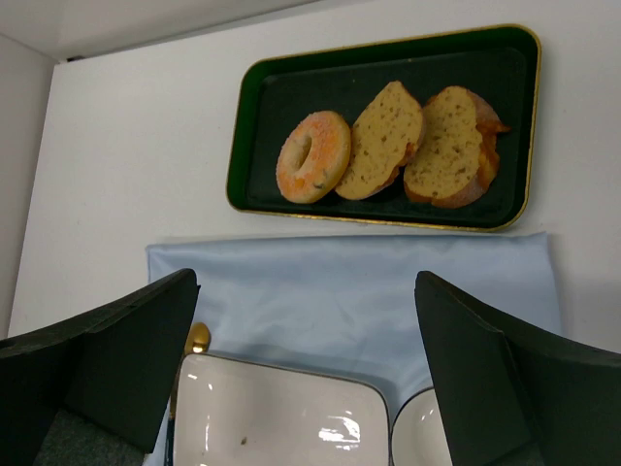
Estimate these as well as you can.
[request] Please check if the dark green tray located at <495, 62>'s width goes beyond 12 inches.
[reply] Nope.
[request] How long is the bread located at <389, 130> in actual size?
[reply] 4.2 inches.
[request] From where this photo was taken, how far away is the dark green tray located at <495, 62>?
[reply] 13.6 inches.
[request] Which one's nearer, the bread located at <389, 130> or the plate located at <245, 413>?
[reply] The bread.
